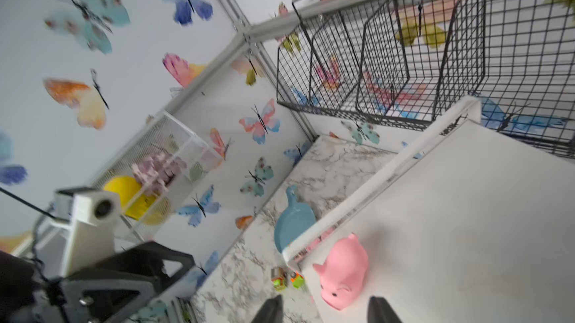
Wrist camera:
Given a 1in finger opening, is the pig too wide?
A) Yes
B) No

A) Yes

To be at the pig, must the blue pan-shaped dish @ (296, 219) go farther from the camera or closer to it?
A) closer
B) farther

A) closer

